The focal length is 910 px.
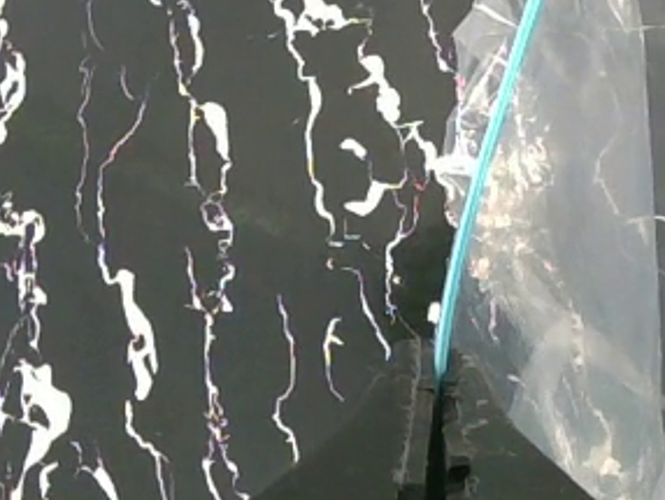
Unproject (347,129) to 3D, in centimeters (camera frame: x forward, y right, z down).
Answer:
(32.2, 0.6, -4.2)

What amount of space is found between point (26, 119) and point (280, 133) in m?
0.14

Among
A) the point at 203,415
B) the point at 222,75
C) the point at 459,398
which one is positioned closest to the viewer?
the point at 459,398

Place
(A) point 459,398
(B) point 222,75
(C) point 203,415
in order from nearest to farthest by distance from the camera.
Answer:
1. (A) point 459,398
2. (C) point 203,415
3. (B) point 222,75

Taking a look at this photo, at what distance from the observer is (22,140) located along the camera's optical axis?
1.367ft

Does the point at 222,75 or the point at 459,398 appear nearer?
the point at 459,398

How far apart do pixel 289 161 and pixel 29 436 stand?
0.504 ft

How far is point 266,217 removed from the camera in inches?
13.11

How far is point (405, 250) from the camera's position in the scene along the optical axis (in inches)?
11.75

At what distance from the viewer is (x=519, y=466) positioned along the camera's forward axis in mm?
94

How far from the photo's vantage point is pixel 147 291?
0.36 meters

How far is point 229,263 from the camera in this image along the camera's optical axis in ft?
1.11

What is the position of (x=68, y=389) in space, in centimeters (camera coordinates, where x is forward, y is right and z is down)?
(36.8, -10.1, 5.4)

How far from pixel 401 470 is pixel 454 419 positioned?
0.71 inches

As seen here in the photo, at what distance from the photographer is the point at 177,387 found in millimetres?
338

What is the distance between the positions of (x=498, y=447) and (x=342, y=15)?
25.9cm

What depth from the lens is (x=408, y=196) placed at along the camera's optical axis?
0.30m

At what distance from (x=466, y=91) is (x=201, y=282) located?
0.396 feet

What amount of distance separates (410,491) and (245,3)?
30.2cm

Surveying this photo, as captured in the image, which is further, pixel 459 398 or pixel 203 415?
pixel 203 415

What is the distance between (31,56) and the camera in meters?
0.42

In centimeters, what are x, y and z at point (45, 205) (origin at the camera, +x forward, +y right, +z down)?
(39.9, -11.9, -1.8)
